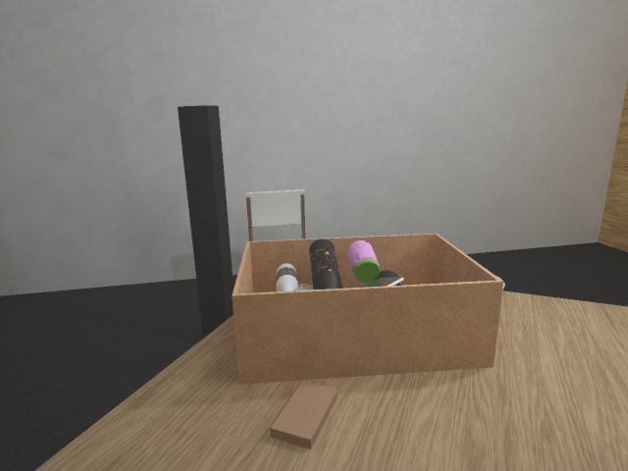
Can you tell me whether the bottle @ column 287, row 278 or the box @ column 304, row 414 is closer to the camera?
The box
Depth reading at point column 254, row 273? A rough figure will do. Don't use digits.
Fifty inches
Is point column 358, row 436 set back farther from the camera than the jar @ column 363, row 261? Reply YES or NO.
NO
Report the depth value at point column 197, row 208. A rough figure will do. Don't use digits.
Eighty-eight inches
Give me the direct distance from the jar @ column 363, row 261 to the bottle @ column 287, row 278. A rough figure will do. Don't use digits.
Eight inches
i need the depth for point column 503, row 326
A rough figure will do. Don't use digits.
Forty-five inches
